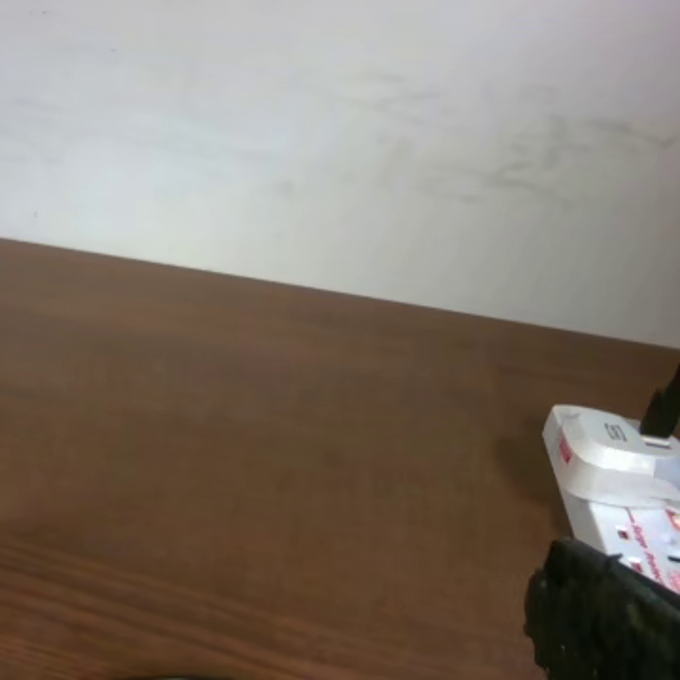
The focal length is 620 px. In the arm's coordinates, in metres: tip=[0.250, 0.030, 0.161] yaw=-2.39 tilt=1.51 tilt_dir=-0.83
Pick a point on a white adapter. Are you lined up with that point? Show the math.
White adapter: at (618, 446)
Going straight down, the gripper lands: below the image
Error right in the image ≈ 0.208 m
Error up in the image ≈ 0.198 m
Image right, in the arm's axes = (cos(yaw), sin(yaw)) = (cos(-2.39), sin(-2.39)) = (-0.731, -0.683)
Image up, in the arm's axes = (-sin(yaw), cos(yaw)) = (0.683, -0.731)
Move = error right · image right + error up · image up = 0.208 · (-0.731, -0.683) + 0.198 · (0.683, -0.731) = (-0.017, -0.287) m
Goal = tip + move = (0.250, 0.030) + (-0.017, -0.287) = (0.233, -0.257) m
Length of the move = √((-0.017)² + (-0.287)²) = 0.288 m
Lined up (within 0.02 m)? 0.288 ≥ 0.02, so no
